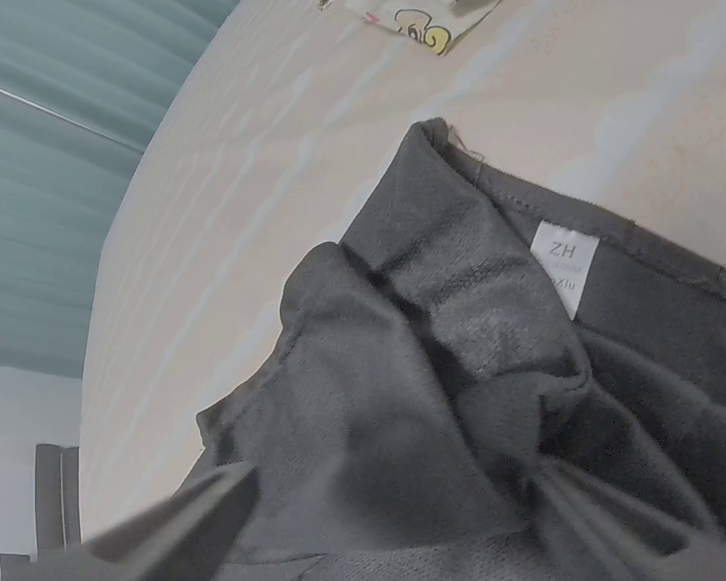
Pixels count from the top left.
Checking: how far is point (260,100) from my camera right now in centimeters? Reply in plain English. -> About 30.3 cm.
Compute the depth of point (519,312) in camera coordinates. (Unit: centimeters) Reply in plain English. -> That's 9.6 cm.
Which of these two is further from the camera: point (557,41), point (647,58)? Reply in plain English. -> Point (557,41), I'd say.
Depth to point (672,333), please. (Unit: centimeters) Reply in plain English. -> Looks like 6.7 cm.
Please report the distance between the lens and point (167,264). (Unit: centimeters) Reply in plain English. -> It's 36.4 cm away.
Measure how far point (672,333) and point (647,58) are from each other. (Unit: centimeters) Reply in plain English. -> approx 9.7 cm
